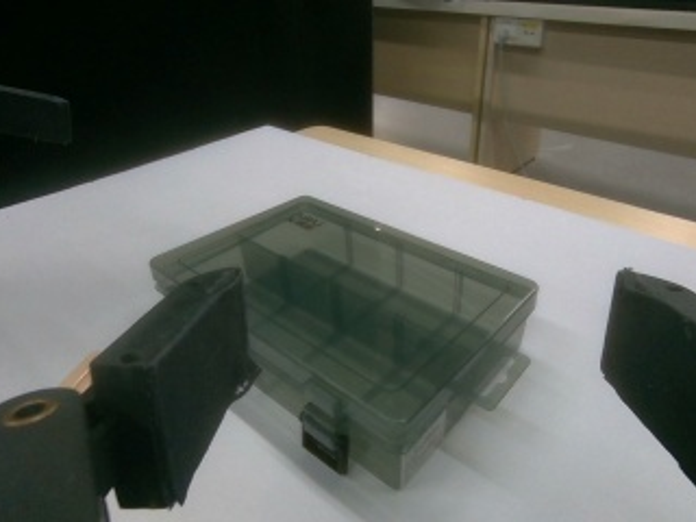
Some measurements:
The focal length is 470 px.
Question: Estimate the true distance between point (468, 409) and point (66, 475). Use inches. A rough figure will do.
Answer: The distance is about 9 in.

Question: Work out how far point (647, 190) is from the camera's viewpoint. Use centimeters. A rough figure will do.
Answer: The depth is 186 cm.

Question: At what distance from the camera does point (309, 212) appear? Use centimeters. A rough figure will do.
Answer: It's about 38 cm away.

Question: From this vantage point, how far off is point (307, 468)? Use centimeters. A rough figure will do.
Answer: Around 23 cm.

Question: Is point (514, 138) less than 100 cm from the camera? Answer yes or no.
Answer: no

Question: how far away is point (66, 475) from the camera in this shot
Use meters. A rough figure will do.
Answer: It's about 0.05 m away.

